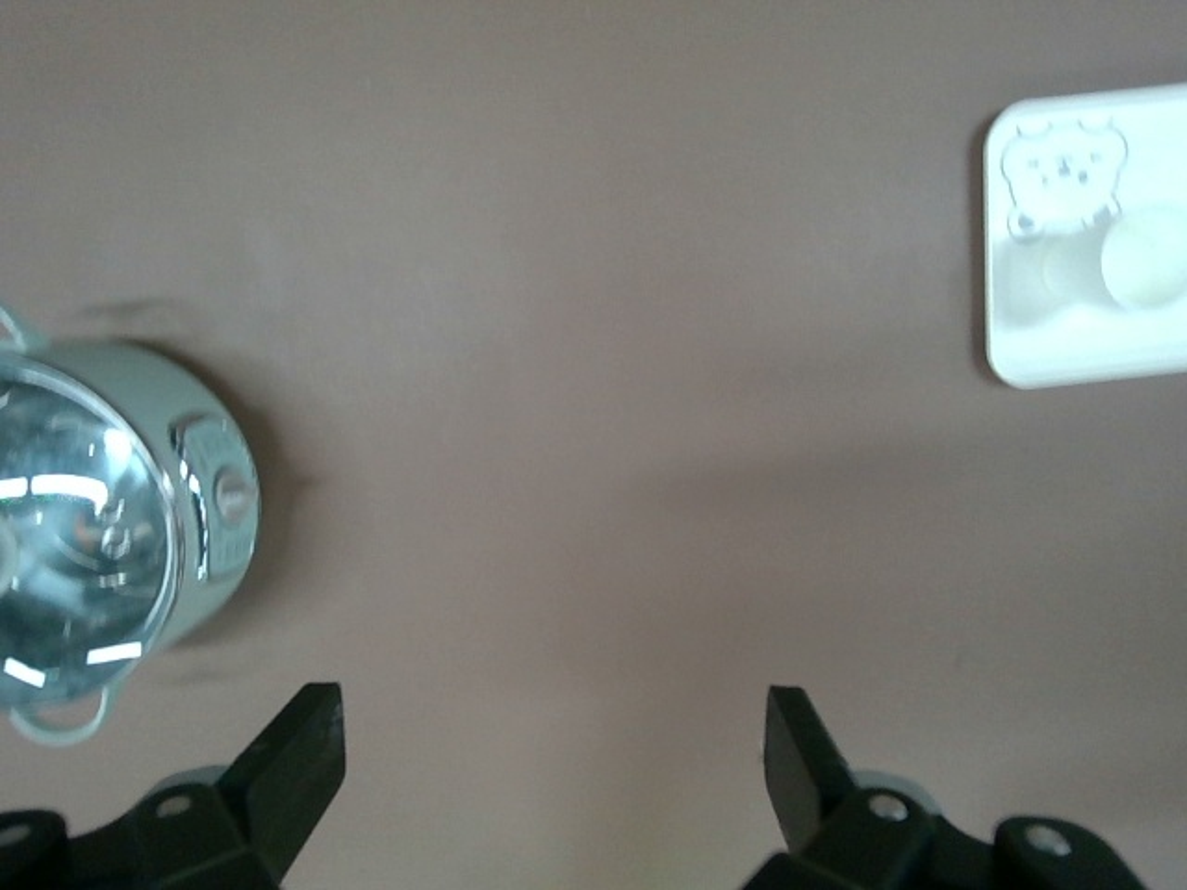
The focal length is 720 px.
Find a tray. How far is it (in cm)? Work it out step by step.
Position in the image: (1085, 355)
Edge pixels: (1084, 95), (1084, 382)
Size in pixels = 382 - 95 = 287 px
Actual size ≈ 22.8 cm
Distance = focal length · actual size / size in pixels = 720 · 22.8 / 287 = 57.2 cm
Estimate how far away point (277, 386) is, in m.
0.586
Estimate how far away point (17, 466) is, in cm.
53.1
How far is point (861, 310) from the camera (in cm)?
59.0
